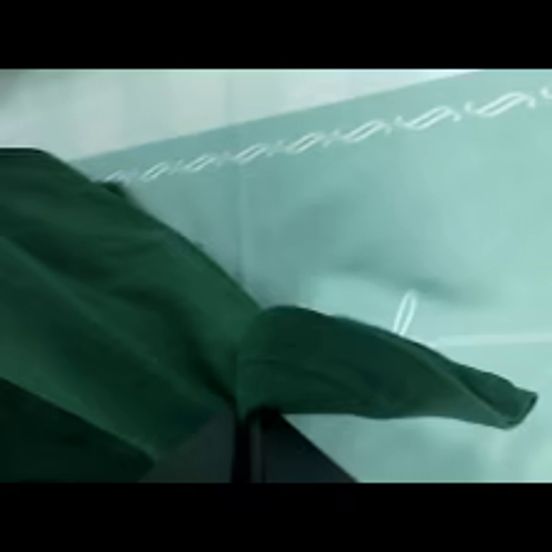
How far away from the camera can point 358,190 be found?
0.32 m

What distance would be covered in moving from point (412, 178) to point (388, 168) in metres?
0.01

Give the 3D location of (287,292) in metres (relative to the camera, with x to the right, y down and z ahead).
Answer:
(0.029, -0.009, 0.347)

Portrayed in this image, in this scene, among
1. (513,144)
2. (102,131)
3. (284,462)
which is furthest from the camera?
(102,131)

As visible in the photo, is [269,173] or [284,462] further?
[269,173]

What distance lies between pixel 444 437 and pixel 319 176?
164mm

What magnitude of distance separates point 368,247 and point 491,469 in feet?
0.45

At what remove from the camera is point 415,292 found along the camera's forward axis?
31.2 centimetres

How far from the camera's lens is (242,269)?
35.9 centimetres

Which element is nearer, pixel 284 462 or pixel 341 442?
pixel 284 462

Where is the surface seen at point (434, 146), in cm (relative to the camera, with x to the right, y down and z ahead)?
(10.5, -8.6, 30.4)

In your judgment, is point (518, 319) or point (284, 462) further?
point (518, 319)

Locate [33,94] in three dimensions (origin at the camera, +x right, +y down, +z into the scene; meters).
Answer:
(-0.152, -0.156, 0.416)

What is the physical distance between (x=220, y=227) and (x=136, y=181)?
7.2 cm

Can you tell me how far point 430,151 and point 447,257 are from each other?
5.8 centimetres

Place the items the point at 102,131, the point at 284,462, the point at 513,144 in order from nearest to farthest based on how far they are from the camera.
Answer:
the point at 284,462 < the point at 513,144 < the point at 102,131

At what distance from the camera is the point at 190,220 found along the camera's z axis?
0.37 meters

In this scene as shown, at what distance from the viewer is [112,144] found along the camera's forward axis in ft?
1.29

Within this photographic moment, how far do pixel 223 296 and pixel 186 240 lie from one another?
0.193ft

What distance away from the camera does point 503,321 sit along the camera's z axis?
0.961ft

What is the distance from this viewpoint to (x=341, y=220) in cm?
32.9

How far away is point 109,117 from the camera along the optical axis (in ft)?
1.28

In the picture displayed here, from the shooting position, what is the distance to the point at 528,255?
28.7cm
